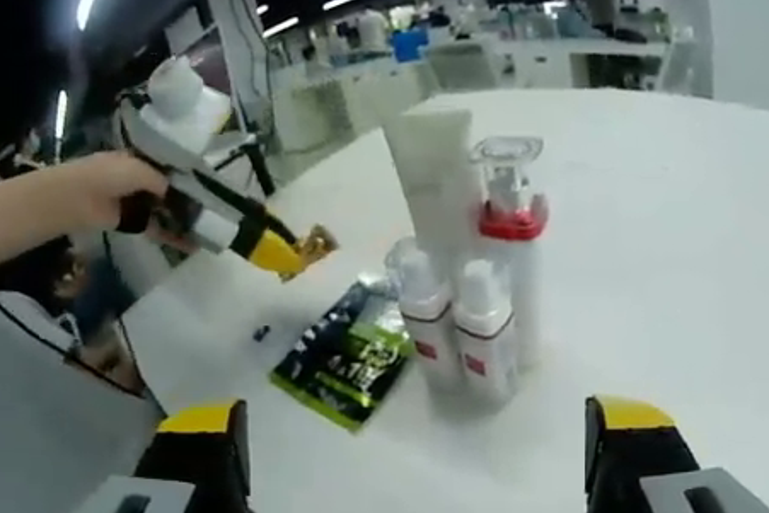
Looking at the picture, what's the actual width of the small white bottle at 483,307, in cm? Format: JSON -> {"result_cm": 3}
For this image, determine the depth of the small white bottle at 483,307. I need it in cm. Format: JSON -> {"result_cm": 19}
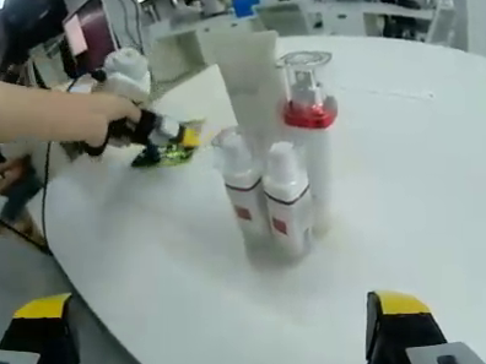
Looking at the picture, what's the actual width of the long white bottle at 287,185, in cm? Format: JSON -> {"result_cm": 3}
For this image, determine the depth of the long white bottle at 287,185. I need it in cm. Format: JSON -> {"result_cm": 18}
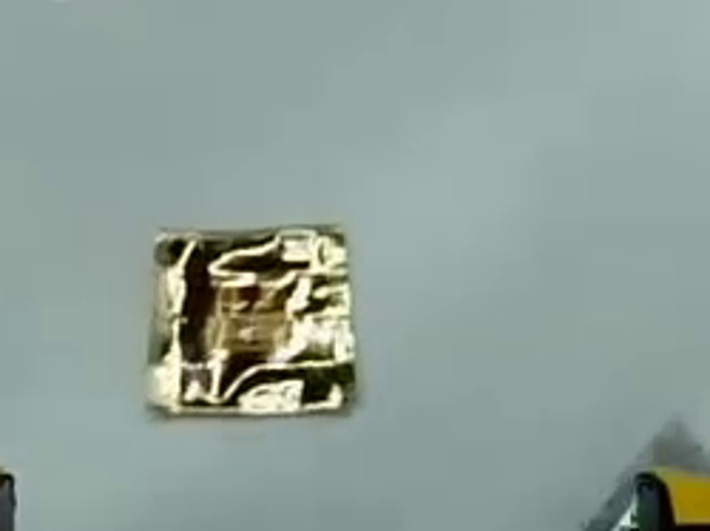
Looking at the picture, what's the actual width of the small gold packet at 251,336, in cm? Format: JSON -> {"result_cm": 6}
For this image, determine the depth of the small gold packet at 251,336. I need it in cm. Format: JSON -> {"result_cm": 18}
